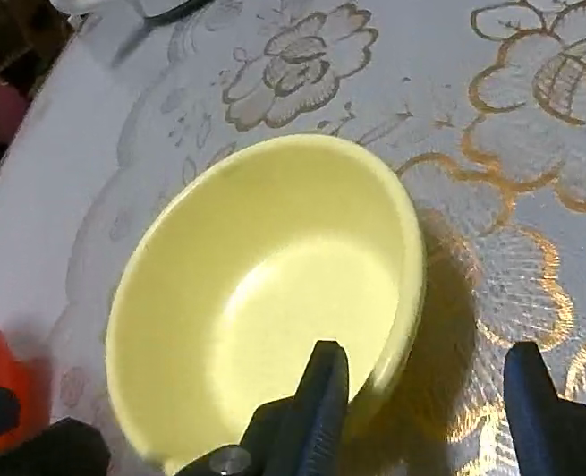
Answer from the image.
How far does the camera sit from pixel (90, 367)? Looks like 10.0 inches.
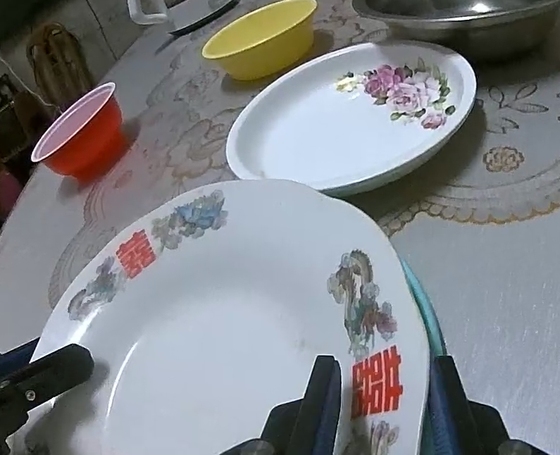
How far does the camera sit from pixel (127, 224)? Looks like 12.6 inches.
